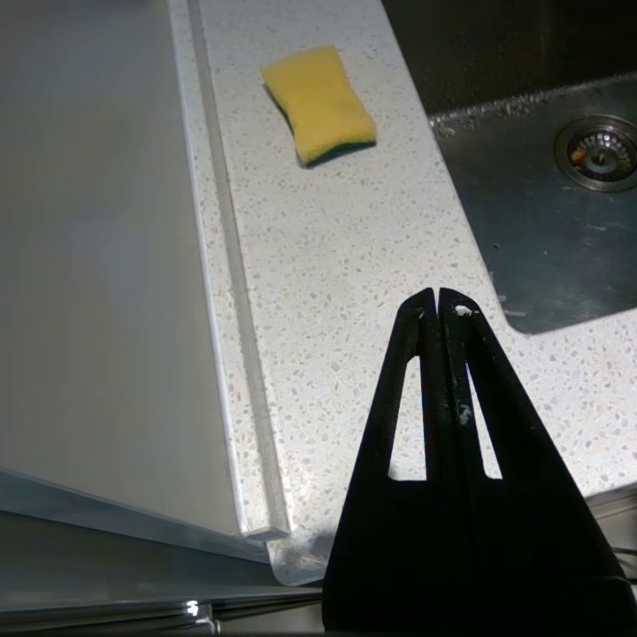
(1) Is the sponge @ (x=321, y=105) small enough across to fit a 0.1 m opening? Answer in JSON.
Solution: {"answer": true}
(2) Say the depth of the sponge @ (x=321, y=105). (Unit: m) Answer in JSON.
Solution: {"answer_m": 0.427}
